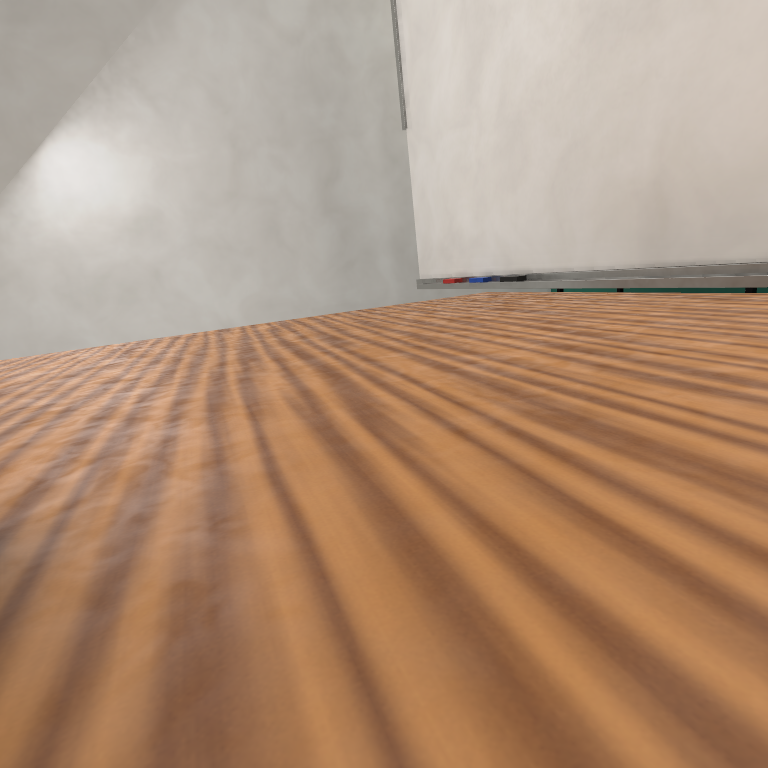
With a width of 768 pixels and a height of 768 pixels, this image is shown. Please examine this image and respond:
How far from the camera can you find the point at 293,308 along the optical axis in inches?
140.51

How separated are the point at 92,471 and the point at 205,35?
3618 mm

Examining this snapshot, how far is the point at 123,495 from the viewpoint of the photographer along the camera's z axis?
1.105 feet

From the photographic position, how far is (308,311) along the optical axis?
142.22 inches

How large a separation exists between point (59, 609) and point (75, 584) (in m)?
0.02

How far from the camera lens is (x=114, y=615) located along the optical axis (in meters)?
0.21

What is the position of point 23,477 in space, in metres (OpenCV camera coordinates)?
(-0.292, 0.076, 0.395)

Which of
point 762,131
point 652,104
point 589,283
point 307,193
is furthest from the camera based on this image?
point 307,193

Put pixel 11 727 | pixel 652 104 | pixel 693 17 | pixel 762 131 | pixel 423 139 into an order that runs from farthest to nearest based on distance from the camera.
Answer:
pixel 423 139, pixel 652 104, pixel 693 17, pixel 762 131, pixel 11 727

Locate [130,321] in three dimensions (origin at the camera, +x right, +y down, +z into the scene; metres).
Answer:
(-1.661, -0.409, 3.201)

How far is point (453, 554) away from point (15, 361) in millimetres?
1475

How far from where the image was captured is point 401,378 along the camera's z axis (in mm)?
595

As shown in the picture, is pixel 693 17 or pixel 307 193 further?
pixel 307 193

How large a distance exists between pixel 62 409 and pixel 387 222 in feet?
11.00

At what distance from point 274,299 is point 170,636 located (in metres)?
3.46

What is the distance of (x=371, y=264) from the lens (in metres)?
3.72

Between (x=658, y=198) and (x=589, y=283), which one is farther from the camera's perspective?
(x=589, y=283)

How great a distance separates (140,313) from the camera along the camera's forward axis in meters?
3.21

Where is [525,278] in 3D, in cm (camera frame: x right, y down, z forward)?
(61.7, -46.0, 213.1)

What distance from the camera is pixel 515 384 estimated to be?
0.51 m

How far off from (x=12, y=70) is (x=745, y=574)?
388.2 centimetres

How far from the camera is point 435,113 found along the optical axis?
2.63 metres
